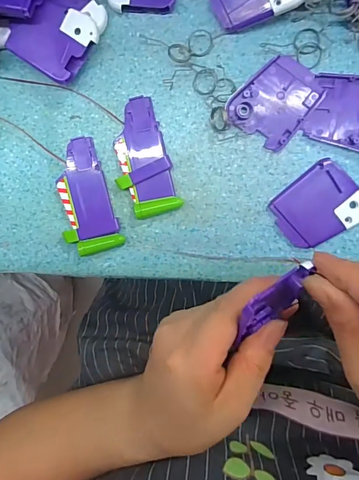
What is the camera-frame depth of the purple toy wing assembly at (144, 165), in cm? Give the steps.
Edge pixels: (129, 100), (164, 214)
Real span parallel to the image plane: about 9.2 cm
Span in the image = sqrt((164 - 129)^2 + (214 - 100)^2) = 119 px
Focal length: about 380 px
Depth = focal length * real span / span in the image = 380 * 9.2 / 119 = 29.4 cm
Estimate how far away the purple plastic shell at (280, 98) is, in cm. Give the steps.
Edge pixels: (299, 63), (246, 133)
Real span parallel to the image plane: about 6.5 cm
Span in the image = sqrt((299 - 246)^2 + (133 - 63)^2) = 88 px
Depth = focal length * real span / span in the image = 380 * 6.5 / 88 = 28.1 cm
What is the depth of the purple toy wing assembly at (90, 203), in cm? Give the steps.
Edge pixels: (72, 139), (109, 250)
Real span parallel to the image plane: about 9.2 cm
Span in the image = sqrt((109 - 72)^2 + (250 - 139)^2) = 117 px
Depth = focal length * real span / span in the image = 380 * 9.2 / 117 = 29.9 cm
